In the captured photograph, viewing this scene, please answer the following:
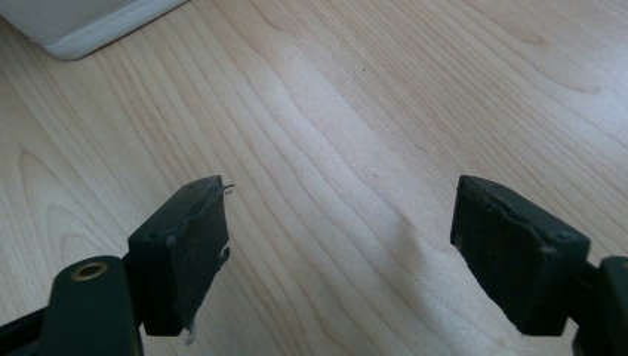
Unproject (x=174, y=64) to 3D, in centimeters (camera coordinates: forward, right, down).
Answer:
(15.6, -6.8, -5.5)

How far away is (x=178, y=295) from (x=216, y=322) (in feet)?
0.209

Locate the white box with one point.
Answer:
(82,21)

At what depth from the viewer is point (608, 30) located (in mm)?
157

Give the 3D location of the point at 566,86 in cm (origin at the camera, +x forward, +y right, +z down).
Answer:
(14.9, 11.8, -4.2)

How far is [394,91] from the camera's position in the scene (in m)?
0.149

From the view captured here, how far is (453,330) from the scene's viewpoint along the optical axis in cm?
12.0

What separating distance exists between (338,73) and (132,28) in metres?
0.106

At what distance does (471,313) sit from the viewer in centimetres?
12.1

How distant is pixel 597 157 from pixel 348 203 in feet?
0.361

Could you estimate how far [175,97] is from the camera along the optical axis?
0.150m

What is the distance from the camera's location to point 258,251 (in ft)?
0.425

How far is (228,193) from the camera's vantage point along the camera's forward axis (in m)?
0.137

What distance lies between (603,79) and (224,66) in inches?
7.03

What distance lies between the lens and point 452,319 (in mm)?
121

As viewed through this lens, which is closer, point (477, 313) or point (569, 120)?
point (477, 313)

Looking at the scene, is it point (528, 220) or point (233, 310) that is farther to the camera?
point (233, 310)

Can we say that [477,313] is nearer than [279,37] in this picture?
Yes
